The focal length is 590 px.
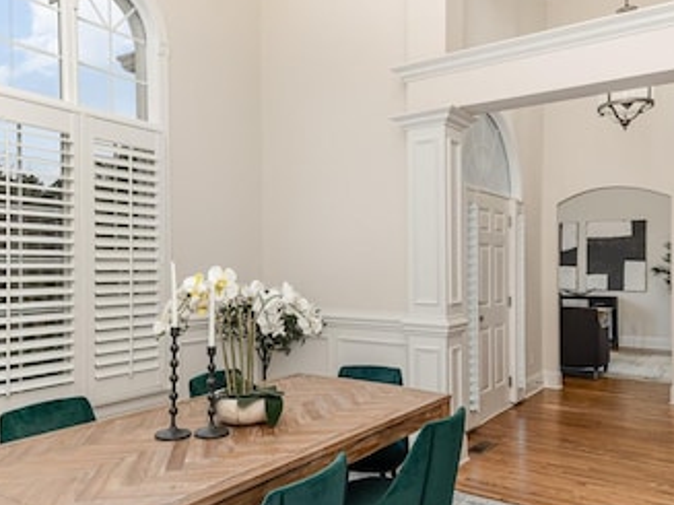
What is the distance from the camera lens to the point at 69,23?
3.62m

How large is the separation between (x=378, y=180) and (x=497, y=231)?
1758 millimetres

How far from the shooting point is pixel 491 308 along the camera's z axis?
548cm

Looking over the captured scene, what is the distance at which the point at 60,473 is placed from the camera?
1.74 m

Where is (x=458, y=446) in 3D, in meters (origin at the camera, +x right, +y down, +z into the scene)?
(0.46, 0.74, 2.22)

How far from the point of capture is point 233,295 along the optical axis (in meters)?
2.24

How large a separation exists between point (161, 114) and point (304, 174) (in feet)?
4.00

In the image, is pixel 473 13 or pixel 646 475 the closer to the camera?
pixel 646 475

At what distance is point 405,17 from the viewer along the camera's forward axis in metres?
4.39

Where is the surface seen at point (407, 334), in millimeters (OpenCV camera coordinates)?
(500, 598, 4217)

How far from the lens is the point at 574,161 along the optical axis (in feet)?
22.4

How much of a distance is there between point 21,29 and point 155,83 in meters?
0.92

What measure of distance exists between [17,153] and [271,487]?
8.41ft

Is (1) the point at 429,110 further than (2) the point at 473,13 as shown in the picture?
No

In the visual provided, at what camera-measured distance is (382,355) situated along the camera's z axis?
4.38 meters

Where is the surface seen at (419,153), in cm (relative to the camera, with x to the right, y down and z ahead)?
(58, -70, 422)

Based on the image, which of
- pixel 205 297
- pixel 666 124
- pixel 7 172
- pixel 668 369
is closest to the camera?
pixel 205 297

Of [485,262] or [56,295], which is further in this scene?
[485,262]

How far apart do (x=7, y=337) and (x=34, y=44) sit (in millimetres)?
1746

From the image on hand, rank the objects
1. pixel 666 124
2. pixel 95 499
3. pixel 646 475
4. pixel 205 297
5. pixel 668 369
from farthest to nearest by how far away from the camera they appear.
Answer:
pixel 668 369
pixel 666 124
pixel 646 475
pixel 205 297
pixel 95 499

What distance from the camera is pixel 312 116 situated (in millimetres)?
4801

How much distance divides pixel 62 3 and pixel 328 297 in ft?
8.87

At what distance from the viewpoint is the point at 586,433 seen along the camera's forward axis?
16.4 feet
